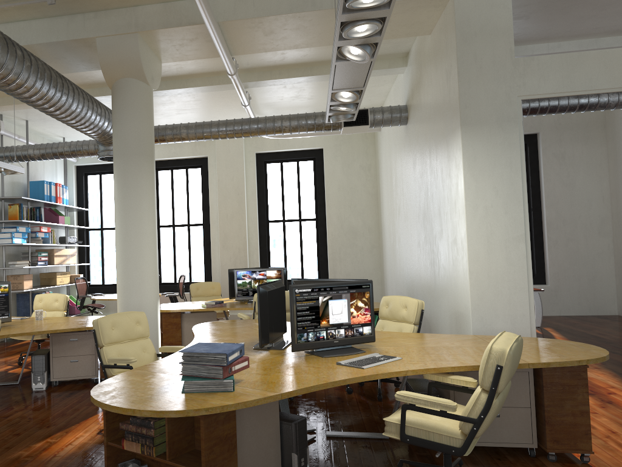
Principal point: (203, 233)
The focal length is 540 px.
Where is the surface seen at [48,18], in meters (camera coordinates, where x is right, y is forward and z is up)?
(-1.85, 6.44, 2.57)

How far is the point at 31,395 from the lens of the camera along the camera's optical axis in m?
6.20

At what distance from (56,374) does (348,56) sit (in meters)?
4.96

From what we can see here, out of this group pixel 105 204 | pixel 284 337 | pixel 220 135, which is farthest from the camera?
pixel 105 204

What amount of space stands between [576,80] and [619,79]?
375 mm

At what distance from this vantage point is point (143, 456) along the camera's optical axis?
356 cm

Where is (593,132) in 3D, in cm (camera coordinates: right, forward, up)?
(829, 1145, 214)

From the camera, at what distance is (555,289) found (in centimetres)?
1150

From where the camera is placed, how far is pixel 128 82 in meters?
6.51

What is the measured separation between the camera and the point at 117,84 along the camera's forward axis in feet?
21.5

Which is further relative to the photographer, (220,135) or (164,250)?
(164,250)

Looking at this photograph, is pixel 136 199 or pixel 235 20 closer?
pixel 235 20

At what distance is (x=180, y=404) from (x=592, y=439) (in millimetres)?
3483

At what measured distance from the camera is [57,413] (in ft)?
17.8

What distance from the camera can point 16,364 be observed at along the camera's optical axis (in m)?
8.09

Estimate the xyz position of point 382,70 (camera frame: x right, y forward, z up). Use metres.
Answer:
(2.77, 8.32, 2.51)

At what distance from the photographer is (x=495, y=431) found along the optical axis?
394cm

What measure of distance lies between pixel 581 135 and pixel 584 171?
770 millimetres

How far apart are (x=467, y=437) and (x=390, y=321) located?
3034mm

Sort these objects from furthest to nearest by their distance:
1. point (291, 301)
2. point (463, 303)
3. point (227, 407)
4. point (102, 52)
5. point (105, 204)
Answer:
point (105, 204)
point (102, 52)
point (463, 303)
point (291, 301)
point (227, 407)

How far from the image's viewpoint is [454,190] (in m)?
5.82

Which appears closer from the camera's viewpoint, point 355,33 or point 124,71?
point 355,33

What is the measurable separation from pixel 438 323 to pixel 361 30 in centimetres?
470
